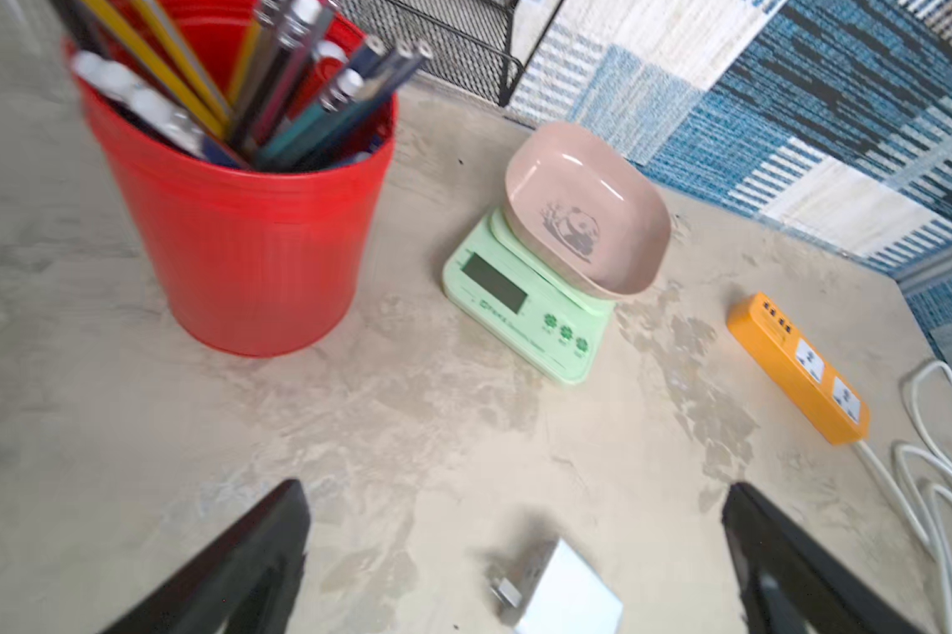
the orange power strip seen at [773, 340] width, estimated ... 2.0 in.
